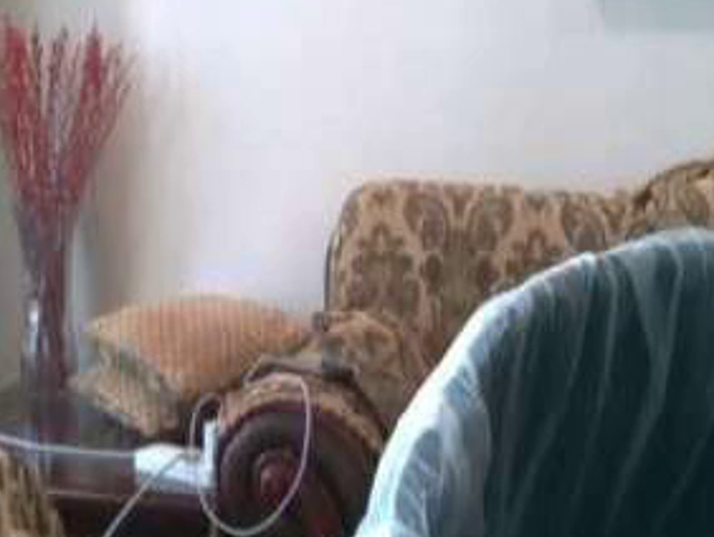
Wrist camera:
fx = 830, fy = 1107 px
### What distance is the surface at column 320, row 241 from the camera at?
About 2.33 m.

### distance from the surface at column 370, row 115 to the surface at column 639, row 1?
It comes to 0.73 m.

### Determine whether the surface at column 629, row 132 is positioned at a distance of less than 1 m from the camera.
no

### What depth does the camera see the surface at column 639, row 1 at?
Close to 2.23 m.

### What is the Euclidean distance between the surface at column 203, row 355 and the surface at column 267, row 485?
Straight line: 0.50 m.

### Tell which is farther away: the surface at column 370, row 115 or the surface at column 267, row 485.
The surface at column 370, row 115 is the farther one.

